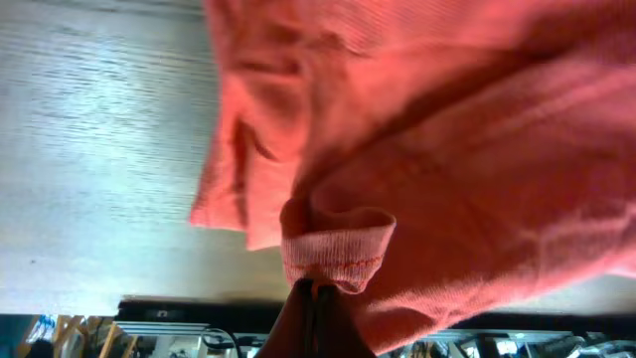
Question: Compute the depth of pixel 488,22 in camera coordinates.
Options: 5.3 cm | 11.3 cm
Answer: 11.3 cm

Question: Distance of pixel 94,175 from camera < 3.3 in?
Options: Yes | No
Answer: No

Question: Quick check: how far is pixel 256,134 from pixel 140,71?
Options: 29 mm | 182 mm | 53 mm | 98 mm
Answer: 53 mm

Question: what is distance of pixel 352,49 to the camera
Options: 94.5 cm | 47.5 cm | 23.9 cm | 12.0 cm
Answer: 12.0 cm

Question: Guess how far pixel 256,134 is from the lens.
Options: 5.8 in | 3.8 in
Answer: 5.8 in

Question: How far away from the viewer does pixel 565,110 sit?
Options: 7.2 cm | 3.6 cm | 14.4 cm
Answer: 14.4 cm

